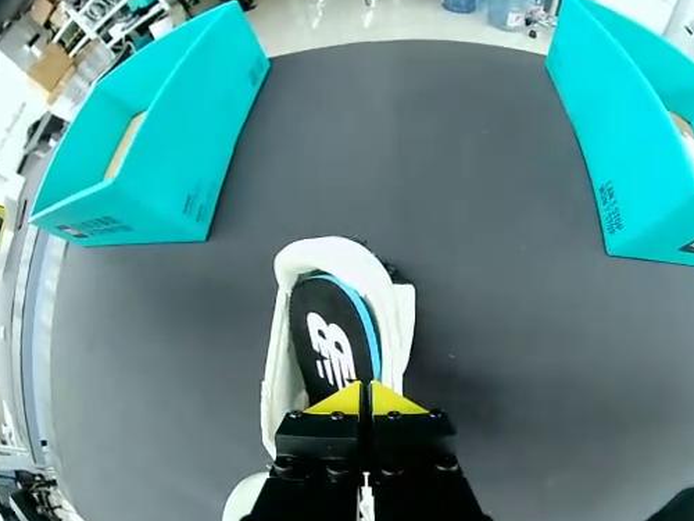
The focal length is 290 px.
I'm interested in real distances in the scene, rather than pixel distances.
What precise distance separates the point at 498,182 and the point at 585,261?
115 millimetres

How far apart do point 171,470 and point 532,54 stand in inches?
29.26

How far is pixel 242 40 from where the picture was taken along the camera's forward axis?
29.1 centimetres

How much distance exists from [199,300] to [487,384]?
28.8 centimetres

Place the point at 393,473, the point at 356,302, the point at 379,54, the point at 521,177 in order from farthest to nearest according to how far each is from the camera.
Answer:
1. the point at 379,54
2. the point at 521,177
3. the point at 356,302
4. the point at 393,473

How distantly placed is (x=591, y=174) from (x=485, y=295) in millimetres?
191

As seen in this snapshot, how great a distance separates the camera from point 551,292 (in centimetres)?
20.8

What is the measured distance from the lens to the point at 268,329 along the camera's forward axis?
254 mm

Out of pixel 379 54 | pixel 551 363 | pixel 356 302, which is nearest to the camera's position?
pixel 356 302

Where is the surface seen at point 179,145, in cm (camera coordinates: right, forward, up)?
(-16.5, 23.7, 11.4)

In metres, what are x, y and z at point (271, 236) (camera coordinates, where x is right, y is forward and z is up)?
(-0.075, 0.281, 0.024)

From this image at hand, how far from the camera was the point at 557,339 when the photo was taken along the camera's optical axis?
7.70 inches

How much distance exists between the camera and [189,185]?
0.857ft

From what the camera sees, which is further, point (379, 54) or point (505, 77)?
point (379, 54)

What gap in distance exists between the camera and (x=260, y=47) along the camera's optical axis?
0.335 metres

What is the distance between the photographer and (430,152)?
27.1cm

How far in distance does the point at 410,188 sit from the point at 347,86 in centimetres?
17.4

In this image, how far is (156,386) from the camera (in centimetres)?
26.5

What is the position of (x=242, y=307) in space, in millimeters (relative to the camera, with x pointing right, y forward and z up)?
(-101, 266, -44)

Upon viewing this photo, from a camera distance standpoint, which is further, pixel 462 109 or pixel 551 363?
pixel 462 109

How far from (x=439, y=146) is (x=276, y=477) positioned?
0.967 feet

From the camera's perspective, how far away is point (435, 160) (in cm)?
26.7

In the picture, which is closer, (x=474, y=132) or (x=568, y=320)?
(x=568, y=320)
